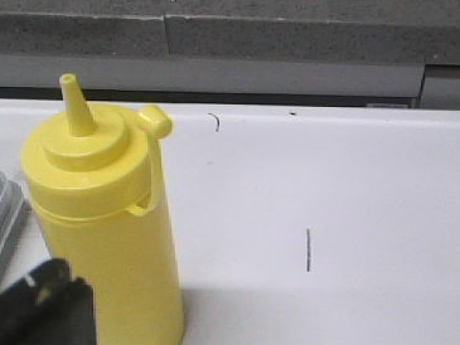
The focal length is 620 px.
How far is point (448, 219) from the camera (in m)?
0.472
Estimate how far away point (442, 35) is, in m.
0.510
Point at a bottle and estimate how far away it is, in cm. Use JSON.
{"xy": [92, 156], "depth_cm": 27.2}
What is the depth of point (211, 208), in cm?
47.6
